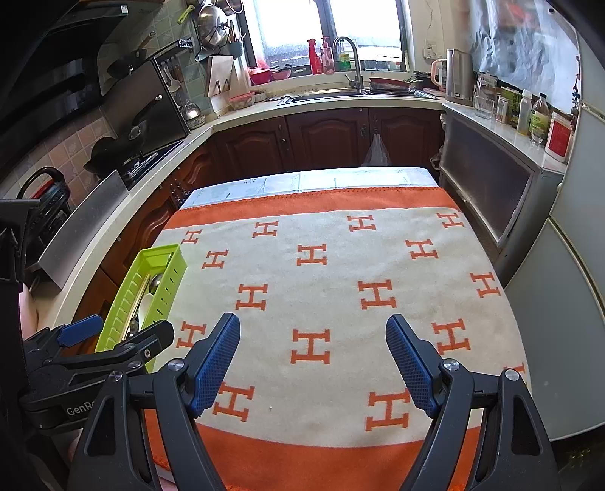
What's the camera's distance to the spot at pixel (x=446, y=374)?
Answer: approximately 2.7 inches
depth check: the spot at pixel (x=164, y=136) beyond the spot at pixel (x=434, y=306)? Reply YES or NO.
Answer: YES
For the log: distance between the spot at pixel (x=278, y=233) and the spot at pixel (x=164, y=136)?
Answer: approximately 35.9 inches
